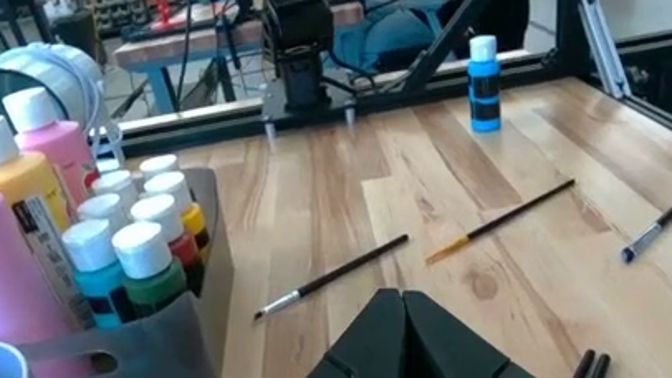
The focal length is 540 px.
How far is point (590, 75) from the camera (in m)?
0.710
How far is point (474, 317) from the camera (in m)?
0.345
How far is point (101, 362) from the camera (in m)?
0.278
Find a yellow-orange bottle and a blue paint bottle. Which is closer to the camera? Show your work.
Yellow-orange bottle: pixel (12, 171), depth: about 30.2 cm
Blue paint bottle: pixel (484, 67), depth: about 57.3 cm
Comparison: 30.2 < 57.3
Closer to the camera: yellow-orange bottle
